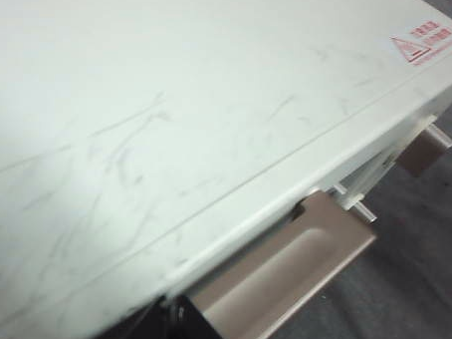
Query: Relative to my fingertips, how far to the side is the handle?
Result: Right 3.6 centimetres.
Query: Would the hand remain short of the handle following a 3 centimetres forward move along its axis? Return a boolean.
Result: False
